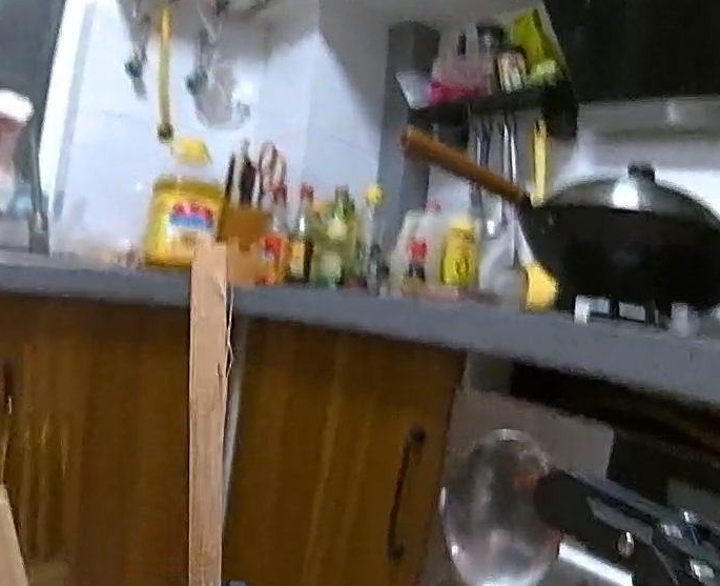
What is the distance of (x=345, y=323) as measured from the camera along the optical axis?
0.79 metres

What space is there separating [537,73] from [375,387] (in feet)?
2.48

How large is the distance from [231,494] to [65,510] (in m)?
0.28

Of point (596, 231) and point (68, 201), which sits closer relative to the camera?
point (596, 231)

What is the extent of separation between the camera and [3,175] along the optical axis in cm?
117.6

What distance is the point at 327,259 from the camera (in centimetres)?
138.8

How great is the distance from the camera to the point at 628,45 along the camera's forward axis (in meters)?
1.03

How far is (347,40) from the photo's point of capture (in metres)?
1.53

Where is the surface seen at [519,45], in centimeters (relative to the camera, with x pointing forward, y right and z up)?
(124.3, 34.3, 51.4)

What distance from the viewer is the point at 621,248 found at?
76.7 centimetres

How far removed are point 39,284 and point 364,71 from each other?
3.349 ft

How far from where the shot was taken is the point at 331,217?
143.1 centimetres

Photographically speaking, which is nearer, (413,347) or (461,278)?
(413,347)

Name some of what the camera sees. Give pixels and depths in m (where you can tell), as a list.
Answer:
- upright wooden chopstick [208,408]
- slippery steel spoon [497,519]: 0.195 m

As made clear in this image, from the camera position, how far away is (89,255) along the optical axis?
1.28 meters

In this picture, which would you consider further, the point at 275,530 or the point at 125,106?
the point at 125,106

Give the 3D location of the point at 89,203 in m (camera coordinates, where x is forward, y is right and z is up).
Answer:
(1.398, -0.604, 0.226)

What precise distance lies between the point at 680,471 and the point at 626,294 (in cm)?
39.7
